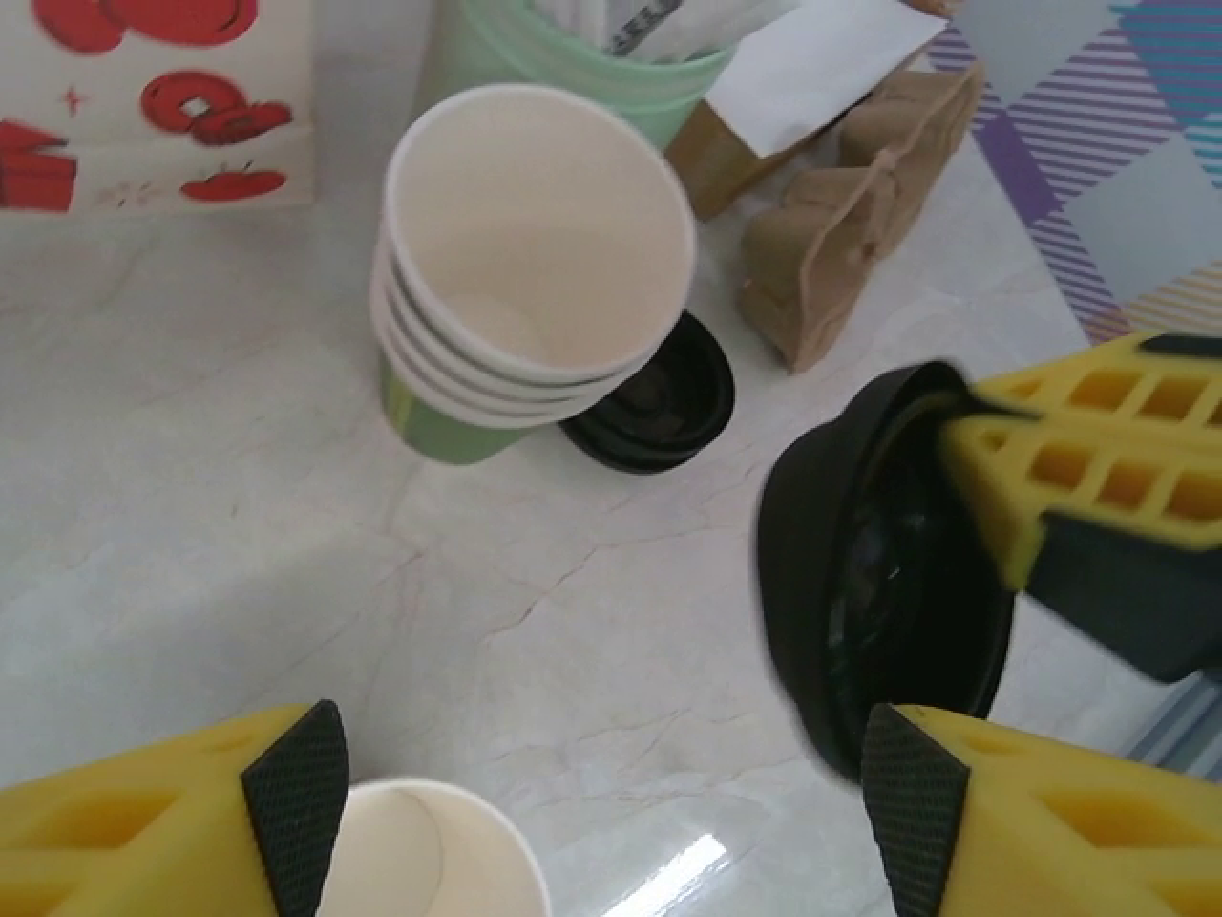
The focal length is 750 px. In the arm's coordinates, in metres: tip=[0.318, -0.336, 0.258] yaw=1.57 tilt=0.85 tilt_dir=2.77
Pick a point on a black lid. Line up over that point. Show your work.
Black lid: at (869, 574)
Spot straight below the gripper: (386, 721)
Gap right in the image ≈ 0.088 m
Gap up in the image ≈ 0.033 m
Image right, in the arm's axes = (cos(yaw), sin(yaw)) = (cos(1.57), sin(1.57)) = (0.001, 1.000)
Image up, in the arm's axes = (-sin(yaw), cos(yaw)) = (-1.000, 0.001)
Move = gap right × image right + gap up × image up = 0.088 × (0.001, 1.000) + 0.033 × (-1.000, 0.001) = (-0.033, 0.088) m
New position = tip + move = (0.318, -0.336) + (-0.033, 0.088) = (0.285, -0.248) m
Length of the move = √((-0.033)² + 0.088²) = 0.094 m
Lined up already (within 0.02 m)? 0.094 ≥ 0.02, so no
